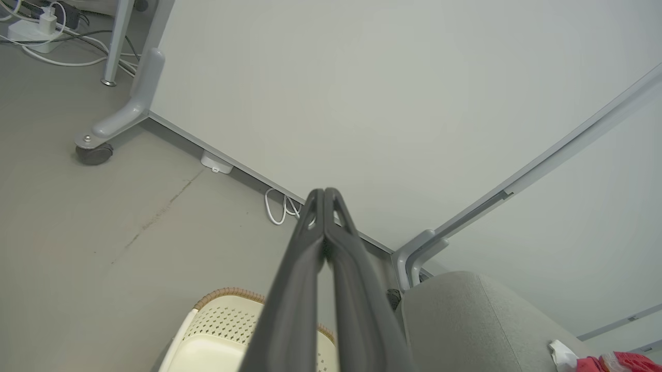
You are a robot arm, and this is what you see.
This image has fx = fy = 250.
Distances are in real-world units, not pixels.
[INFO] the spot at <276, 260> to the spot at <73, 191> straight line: 48 cm
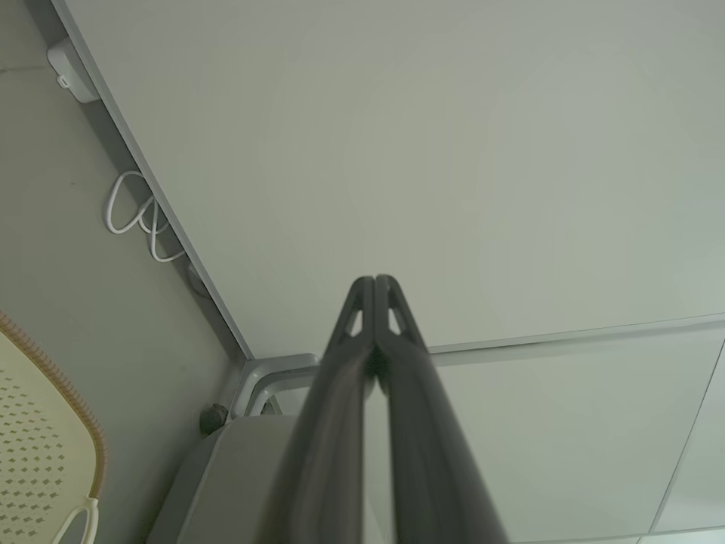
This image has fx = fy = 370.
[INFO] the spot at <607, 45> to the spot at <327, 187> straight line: 50 cm
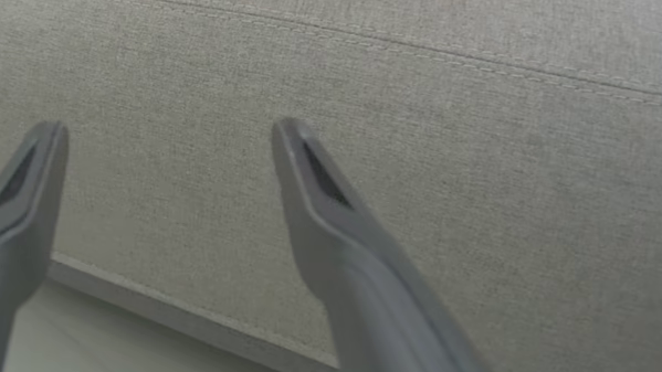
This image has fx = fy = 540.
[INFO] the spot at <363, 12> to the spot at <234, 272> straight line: 18 cm
